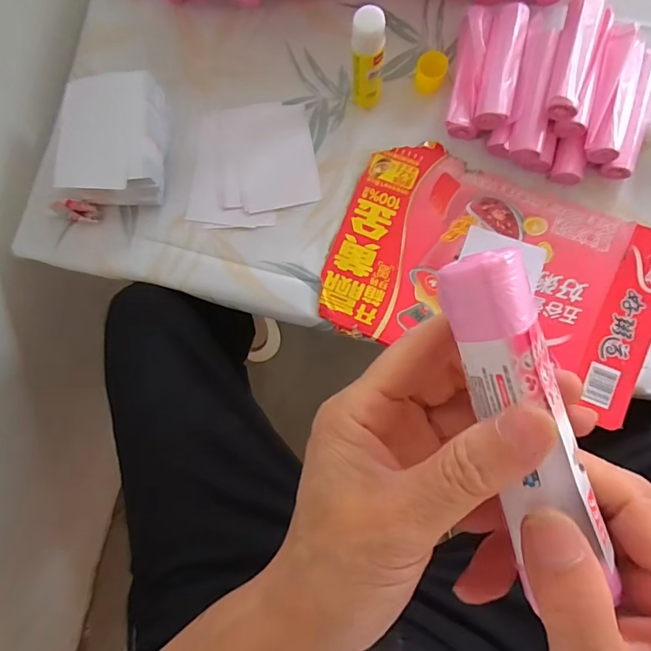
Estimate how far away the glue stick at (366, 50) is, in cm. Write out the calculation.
Edge pixels: (368, 4), (368, 109)
Real size: about 10.0 cm
Size in pixels = 109 - 4 = 105 px
Focal length: about 450 px
Depth = focal length * real size / size in pixels = 450 * 10.0 / 105 = 42.9 cm
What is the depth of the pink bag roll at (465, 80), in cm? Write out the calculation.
Edge pixels: (476, 5), (459, 138)
Real size: about 13.7 cm
Size in pixels = sqrt((476 - 459)^2 + (138 - 5)^2) = 134 px
Depth = focal length * real size / size in pixels = 450 * 13.7 / 134 = 46.0 cm
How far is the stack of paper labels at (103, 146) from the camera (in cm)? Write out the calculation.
Edge pixels: (110, 72), (110, 205)
Real size: about 14.0 cm
Size in pixels = 205 - 72 = 133 px
Depth = focal length * real size / size in pixels = 450 * 14.0 / 133 = 47.4 cm
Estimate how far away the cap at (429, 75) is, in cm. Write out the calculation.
Edge pixels: (431, 50), (431, 95)
Real size: about 4.7 cm
Size in pixels = 95 - 50 = 45 px
Depth = focal length * real size / size in pixels = 450 * 4.7 / 45 = 47.0 cm
